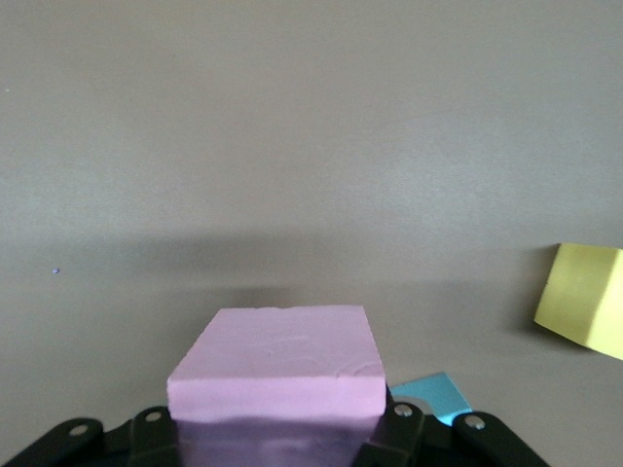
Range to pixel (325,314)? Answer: approx. 15.5cm
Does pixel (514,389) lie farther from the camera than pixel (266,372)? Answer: yes
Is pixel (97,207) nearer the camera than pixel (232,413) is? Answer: no
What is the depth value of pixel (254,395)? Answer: approx. 10.5cm
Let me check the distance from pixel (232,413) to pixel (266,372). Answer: approx. 1.5cm
